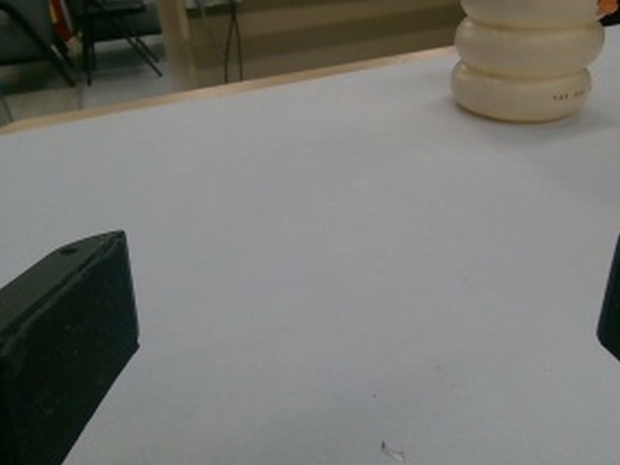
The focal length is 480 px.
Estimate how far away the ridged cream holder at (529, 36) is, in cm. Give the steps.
Real size ≈ 9.7 cm
Opposite edges: (457, 50), (601, 50)
Size in the image = 601 - 457 = 144 px
Distance = focal length · real size / size in the image = 480 · 9.7 / 144 = 32.3 cm
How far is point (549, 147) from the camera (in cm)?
31.9
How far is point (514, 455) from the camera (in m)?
0.142
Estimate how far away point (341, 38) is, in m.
1.658
